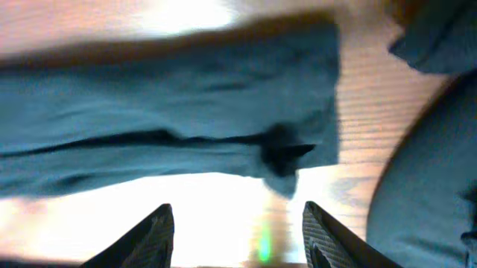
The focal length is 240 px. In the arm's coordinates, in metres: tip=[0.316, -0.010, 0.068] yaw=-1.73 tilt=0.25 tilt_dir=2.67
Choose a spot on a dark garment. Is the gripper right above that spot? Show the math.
Dark garment: at (222, 110)
Going straight down, the gripper lands at: (246, 112)
Error right in the image ≈ -0.015 m
Error up in the image ≈ 0.002 m
Image right, in the arm's axes = (cos(yaw), sin(yaw)) = (cos(-1.73), sin(-1.73)) = (-0.159, -0.987)
Image up, in the arm's axes = (-sin(yaw), cos(yaw)) = (0.987, -0.159)
Move = error right * image right + error up * image up = -0.015 * (-0.159, -0.987) + 0.002 * (0.987, -0.159) = (0.004, 0.014) m
New position = tip + move = (0.316, -0.010) + (0.004, 0.014) = (0.320, 0.004) m
Length of the move = sqrt(0.004^2 + 0.014^2) = 0.015 m
Lined up (within 0.02 m)? 0.015 < 0.02, so yes
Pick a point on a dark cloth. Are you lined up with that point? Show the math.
Dark cloth: at (422, 205)
Going straight down, the gripper lands at: (246, 112)
Error right in the image ≈ 0.146 m
Error up in the image ≈ -0.080 m
Image right, in the arm's axes = (cos(yaw), sin(yaw)) = (cos(-1.73), sin(-1.73)) = (-0.159, -0.987)
Image up, in the arm's axes = (-sin(yaw), cos(yaw)) = (0.987, -0.159)
Move = error right * image right + error up * image up = 0.146 * (-0.159, -0.987) + (-0.080) * (0.987, -0.159) = (-0.102, -0.131) m
New position = tip + move = (0.316, -0.010) + (-0.102, -0.131) = (0.214, -0.141) m
Length of the move = sqrt((-0.102)^2 + (-0.131)^2) = 0.166 m
Lined up (within 0.02 m)? 0.166 >= 0.02, so no
